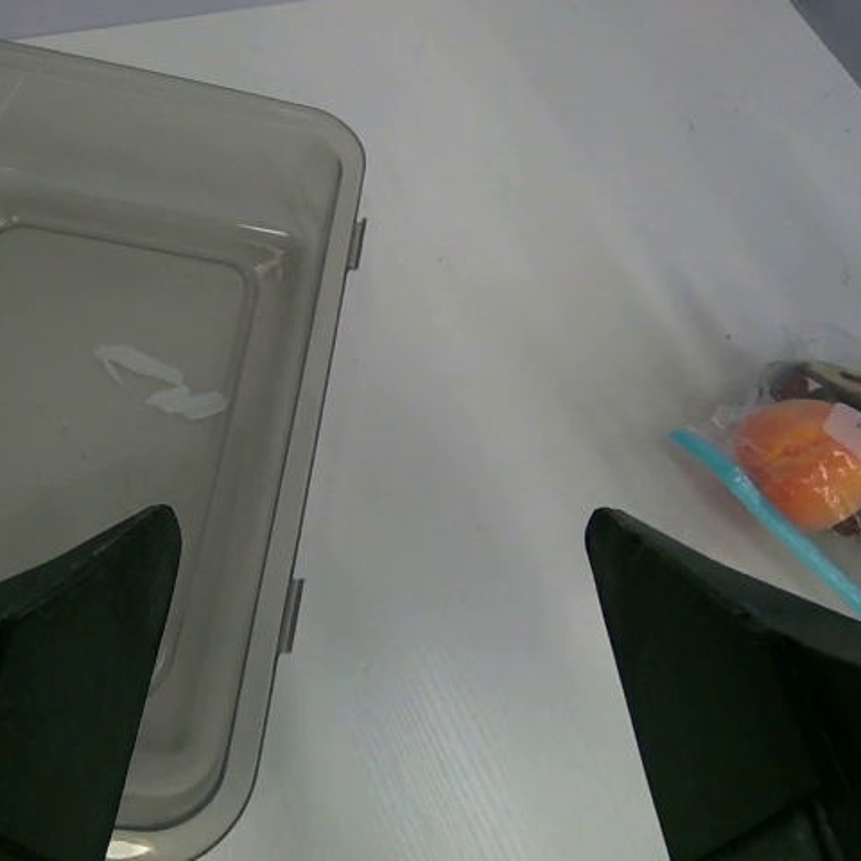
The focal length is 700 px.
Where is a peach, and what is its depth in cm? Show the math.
Location: (802, 470)
Edge pixels: (766, 406), (840, 523)
Size in the image = √((840 − 766)² + (523 − 406)²) = 138 px
True size ≈ 8.1 cm
Depth = focal length × true size / size in the image = 700 × 8.1 / 138 = 41.1 cm
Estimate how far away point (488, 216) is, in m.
0.547
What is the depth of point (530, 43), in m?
0.636
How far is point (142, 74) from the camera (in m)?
0.427
